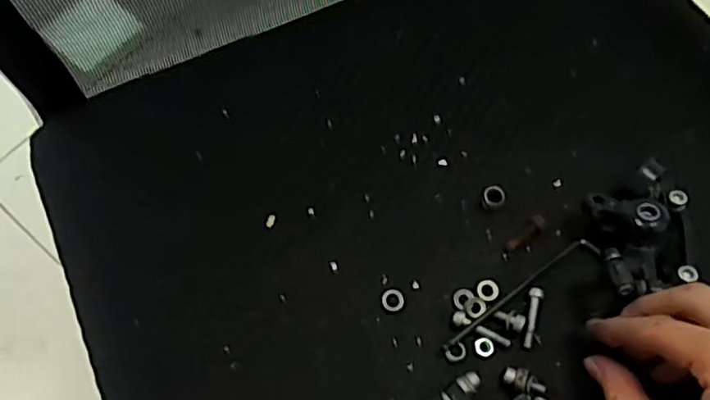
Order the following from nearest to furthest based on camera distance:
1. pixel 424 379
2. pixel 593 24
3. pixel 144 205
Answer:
pixel 424 379, pixel 144 205, pixel 593 24

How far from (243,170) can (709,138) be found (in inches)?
11.40

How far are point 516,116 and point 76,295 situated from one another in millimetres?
293

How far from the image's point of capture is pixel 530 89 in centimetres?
40.4

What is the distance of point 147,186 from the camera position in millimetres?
375

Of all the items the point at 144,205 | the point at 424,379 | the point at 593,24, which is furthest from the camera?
the point at 593,24

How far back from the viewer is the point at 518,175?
38.0cm

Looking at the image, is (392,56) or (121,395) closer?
(121,395)

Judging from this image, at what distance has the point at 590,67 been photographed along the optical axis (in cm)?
40.4

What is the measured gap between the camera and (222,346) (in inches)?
13.16

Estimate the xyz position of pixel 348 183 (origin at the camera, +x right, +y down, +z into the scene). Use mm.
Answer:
(-4, -10, 379)

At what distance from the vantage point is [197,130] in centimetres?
39.6

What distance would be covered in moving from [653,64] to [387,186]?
0.194m

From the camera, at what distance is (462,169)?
382mm

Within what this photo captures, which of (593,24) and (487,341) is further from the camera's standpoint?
(593,24)

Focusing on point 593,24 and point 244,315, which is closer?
point 244,315

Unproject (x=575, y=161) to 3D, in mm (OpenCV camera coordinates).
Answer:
(136, -24, 381)

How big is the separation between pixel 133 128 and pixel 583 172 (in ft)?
0.942

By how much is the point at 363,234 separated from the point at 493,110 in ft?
0.399

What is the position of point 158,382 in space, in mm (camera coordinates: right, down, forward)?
(-104, 97, 327)

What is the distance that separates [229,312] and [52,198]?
0.147 m

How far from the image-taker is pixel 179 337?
33.6cm

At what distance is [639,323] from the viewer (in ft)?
0.924
